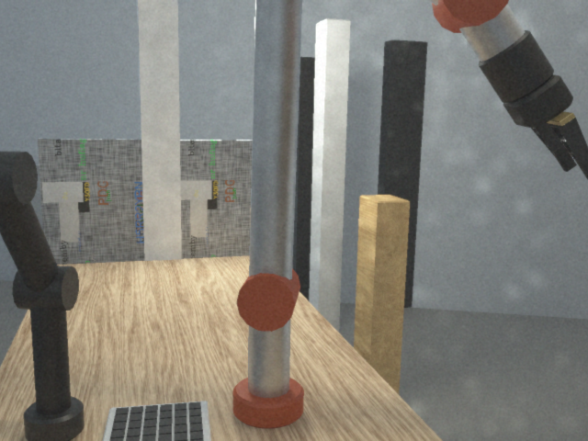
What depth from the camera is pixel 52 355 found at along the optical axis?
28.01 inches

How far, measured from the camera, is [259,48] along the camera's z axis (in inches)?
27.81

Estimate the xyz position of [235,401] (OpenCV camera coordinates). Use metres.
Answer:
(-0.078, 0.243, 0.786)

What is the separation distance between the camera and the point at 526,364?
8.344 feet

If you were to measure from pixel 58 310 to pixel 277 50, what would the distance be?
40.9cm

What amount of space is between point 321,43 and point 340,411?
1.318 metres

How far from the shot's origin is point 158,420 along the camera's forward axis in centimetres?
75.7

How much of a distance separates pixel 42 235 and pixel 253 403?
1.105 ft

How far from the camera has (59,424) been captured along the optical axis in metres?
0.715

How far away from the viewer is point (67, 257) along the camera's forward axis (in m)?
1.556

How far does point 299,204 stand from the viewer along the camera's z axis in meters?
2.583

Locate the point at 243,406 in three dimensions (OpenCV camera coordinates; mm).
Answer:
(-66, 245, 771)

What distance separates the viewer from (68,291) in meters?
0.708

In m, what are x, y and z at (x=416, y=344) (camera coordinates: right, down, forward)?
(0.574, 0.578, 2.743)

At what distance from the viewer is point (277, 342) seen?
0.768 m

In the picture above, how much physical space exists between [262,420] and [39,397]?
0.911 feet

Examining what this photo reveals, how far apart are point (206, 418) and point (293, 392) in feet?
0.395

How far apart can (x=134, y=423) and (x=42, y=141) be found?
0.977m
